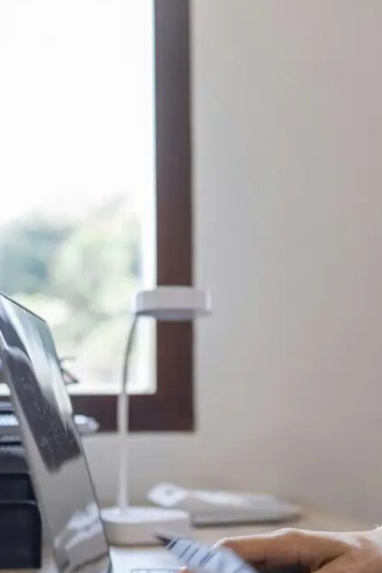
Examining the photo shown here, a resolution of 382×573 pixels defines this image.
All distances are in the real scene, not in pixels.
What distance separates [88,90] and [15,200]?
0.85 feet

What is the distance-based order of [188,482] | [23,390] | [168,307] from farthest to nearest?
[188,482] > [168,307] > [23,390]

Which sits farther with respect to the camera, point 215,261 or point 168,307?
point 215,261

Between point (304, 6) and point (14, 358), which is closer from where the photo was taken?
point (14, 358)

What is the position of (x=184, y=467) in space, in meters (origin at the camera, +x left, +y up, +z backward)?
(0.01, -0.32, -1.69)

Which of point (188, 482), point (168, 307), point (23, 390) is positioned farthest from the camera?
point (188, 482)

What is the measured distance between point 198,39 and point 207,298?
2.02 feet

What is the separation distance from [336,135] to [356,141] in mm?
39

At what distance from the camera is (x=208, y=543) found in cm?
113

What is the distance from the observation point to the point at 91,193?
186cm

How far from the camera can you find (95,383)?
1.76m

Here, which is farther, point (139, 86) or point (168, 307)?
point (139, 86)

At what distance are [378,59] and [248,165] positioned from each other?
0.31 metres

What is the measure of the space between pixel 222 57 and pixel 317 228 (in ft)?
1.17

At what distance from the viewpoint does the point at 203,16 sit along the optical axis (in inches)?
71.2

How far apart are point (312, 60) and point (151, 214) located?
15.9 inches

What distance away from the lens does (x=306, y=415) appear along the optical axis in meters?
1.73

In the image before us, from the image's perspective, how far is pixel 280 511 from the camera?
1.34m

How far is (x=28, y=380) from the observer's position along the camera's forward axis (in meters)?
0.73

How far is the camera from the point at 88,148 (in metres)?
1.87

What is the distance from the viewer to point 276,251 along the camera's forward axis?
1.76 m

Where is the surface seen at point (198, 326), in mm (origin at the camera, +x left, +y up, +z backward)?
(-14, -72, -1734)

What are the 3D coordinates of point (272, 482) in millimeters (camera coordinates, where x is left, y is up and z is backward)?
(-146, -349, -1714)
